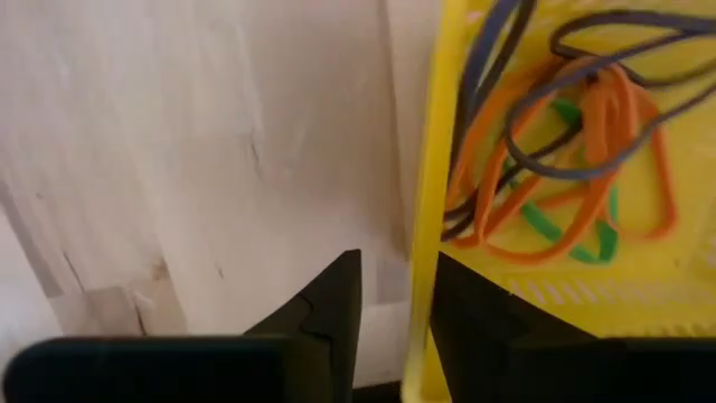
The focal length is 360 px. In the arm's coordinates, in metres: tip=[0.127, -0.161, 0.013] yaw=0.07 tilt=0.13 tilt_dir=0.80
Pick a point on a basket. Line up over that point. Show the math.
Basket: pixel (644, 296)
Where the gripper would land: (377, 227)
Gap right in the image ≈ 0.119 m
Gap up in the image ≈ -0.033 m
Image right, in the arm's axes = (cos(yaw), sin(yaw)) = (cos(0.07), sin(0.07)) = (0.998, 0.070)
Image up, in the arm's axes = (-sin(yaw), cos(yaw)) = (-0.070, 0.998)
Move = gap right * image right + gap up * image up = 0.119 * (0.998, 0.070) + (-0.033) * (-0.070, 0.998) = (0.121, -0.025) m
New position = tip + move = (0.127, -0.161) + (0.121, -0.025) = (0.248, -0.186) m
Length of the move = sqrt(0.121^2 + (-0.025)^2) = 0.124 m
Lined up to begin with (within 0.02 m)? 0.124 >= 0.02, so no
